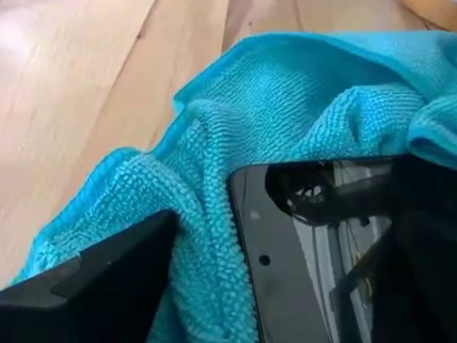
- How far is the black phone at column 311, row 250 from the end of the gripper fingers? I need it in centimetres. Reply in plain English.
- From the end effector fingertips to the black phone at column 311, row 250 it is 1.2cm.
